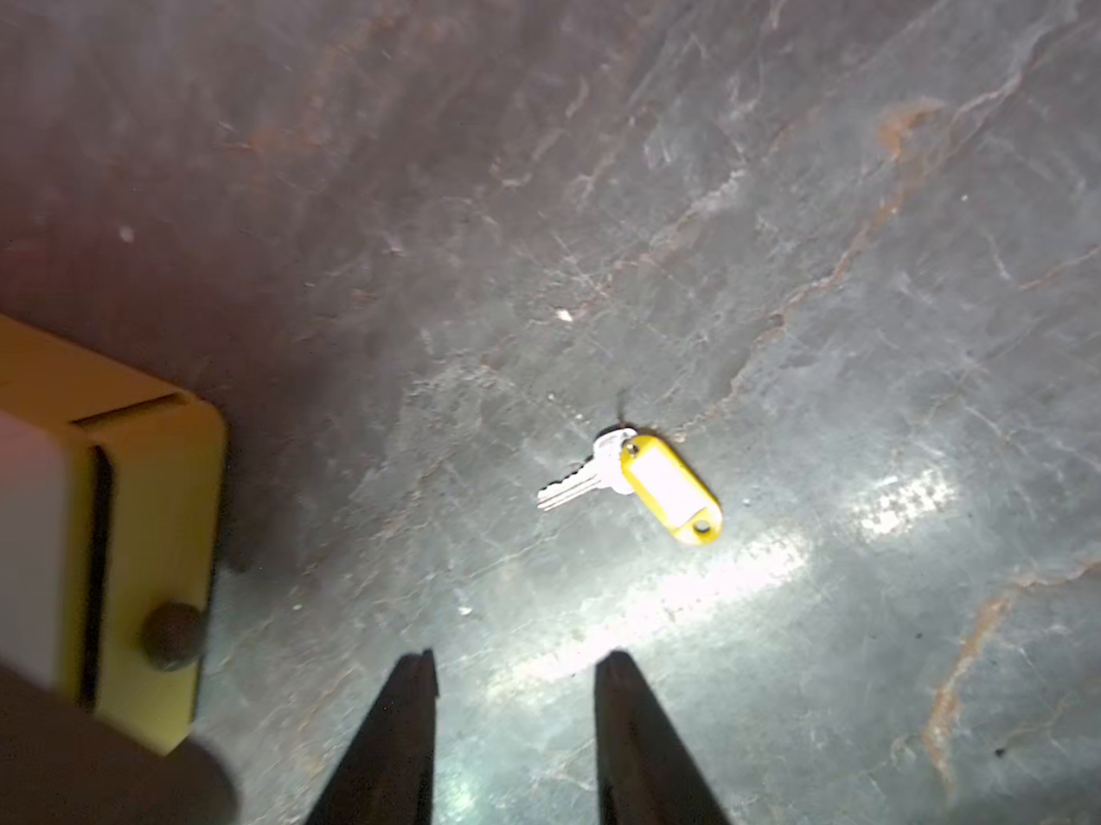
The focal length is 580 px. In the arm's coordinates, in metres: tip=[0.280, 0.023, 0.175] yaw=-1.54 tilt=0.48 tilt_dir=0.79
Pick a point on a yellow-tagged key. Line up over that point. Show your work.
Yellow-tagged key: at (663, 482)
Going straight down, the gripper lands at: (635, 448)
Offset right in the image ≈ 0.012 m
Offset up in the image ≈ -0.012 m
Image right, in the arm's axes = (cos(yaw), sin(yaw)) = (cos(-1.54), sin(-1.54)) = (0.031, -1.000)
Image up, in the arm's axes = (-sin(yaw), cos(yaw)) = (1.000, 0.031)
Move = offset right · image right + offset up · image up = 0.012 · (0.031, -1.000) + (-0.012) · (1.000, 0.031) = (-0.012, -0.012) m
Goal = tip + move = (0.280, 0.023) + (-0.012, -0.012) = (0.268, 0.011) m
Length of the move = √((-0.012)² + (-0.012)²) = 0.017 m
Already lined up (within 0.02 m)? 0.017 < 0.02, so yes
